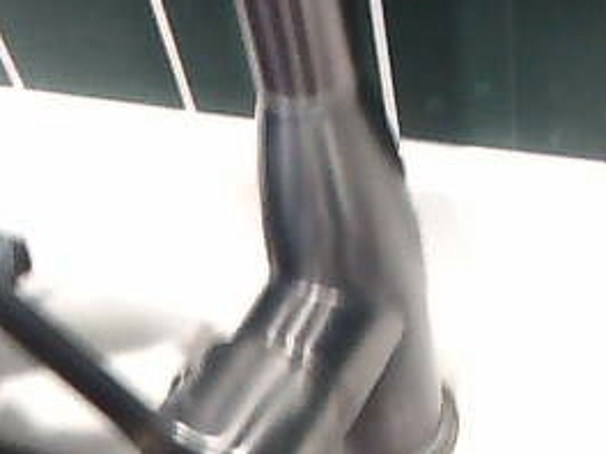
<question>Which of the spot at 122,138 and the spot at 322,76 is the camera farther from?</question>
<answer>The spot at 122,138.</answer>
<question>what depth is the spot at 439,393 at
Report lengths in centimeters. A rough figure will do.</question>
<answer>31 centimetres.</answer>
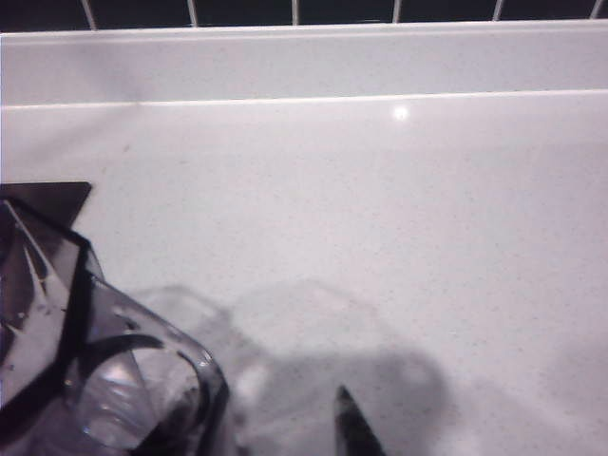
<question>Which of the spot at 406,434 and the spot at 310,230 is the camera farther from?</question>
<answer>The spot at 310,230.</answer>
<question>what depth is the spot at 345,204 at
Report lengths in centimeters. A rough figure will do.</question>
<answer>27 centimetres.</answer>
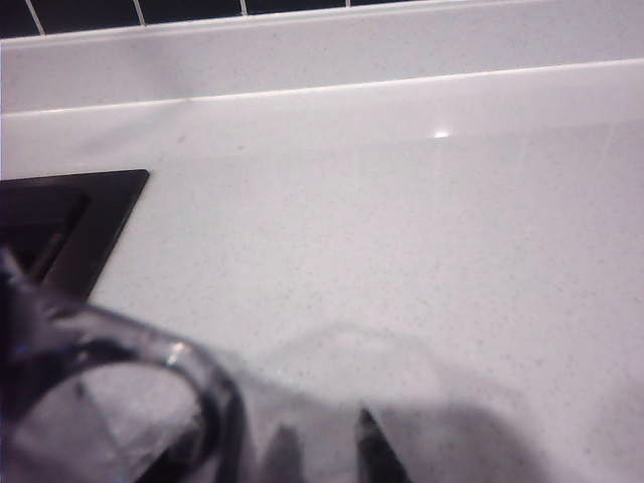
<question>Which of the spot at 259,305 and the spot at 622,101 is the camera farther from?</question>
<answer>The spot at 622,101.</answer>
<question>what depth is the spot at 309,302 at
Report lengths in centimeters. A rough figure will do.</question>
<answer>19 centimetres.</answer>
